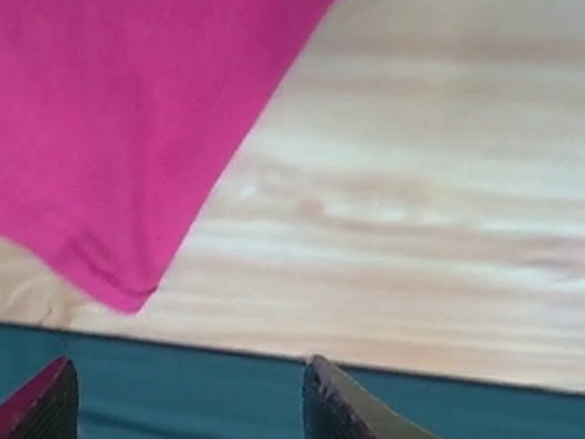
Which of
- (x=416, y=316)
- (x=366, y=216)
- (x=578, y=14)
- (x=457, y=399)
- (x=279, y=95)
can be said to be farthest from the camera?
(x=457, y=399)

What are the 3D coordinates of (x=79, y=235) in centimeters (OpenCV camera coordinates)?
(-7.0, 0.5, 24.1)

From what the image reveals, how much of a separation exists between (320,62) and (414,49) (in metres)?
0.023

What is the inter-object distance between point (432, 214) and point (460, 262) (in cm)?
2.1

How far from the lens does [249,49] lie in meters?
0.191

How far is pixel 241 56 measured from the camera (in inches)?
7.60

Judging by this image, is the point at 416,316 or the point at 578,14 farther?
the point at 416,316

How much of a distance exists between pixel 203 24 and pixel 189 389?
0.539ft

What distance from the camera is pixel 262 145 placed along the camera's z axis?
0.711 feet

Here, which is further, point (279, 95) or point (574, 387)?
point (574, 387)

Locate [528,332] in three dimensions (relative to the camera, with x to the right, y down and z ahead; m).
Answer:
(0.075, 0.036, 0.247)

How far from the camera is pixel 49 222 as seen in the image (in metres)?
0.243

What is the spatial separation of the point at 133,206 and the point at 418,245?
87mm

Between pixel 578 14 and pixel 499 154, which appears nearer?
pixel 578 14

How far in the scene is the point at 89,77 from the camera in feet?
0.680

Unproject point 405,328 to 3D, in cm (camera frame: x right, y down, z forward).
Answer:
(3.7, 3.7, 25.6)

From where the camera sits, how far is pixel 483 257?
0.229 metres

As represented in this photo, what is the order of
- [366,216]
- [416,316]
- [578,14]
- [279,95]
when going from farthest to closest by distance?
[416,316]
[366,216]
[279,95]
[578,14]

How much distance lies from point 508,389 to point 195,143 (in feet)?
0.463

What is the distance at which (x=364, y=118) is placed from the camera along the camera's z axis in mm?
205

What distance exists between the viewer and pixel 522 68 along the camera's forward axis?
18.8cm

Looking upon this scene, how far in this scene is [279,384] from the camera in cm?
28.8

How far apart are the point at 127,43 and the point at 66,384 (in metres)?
0.103
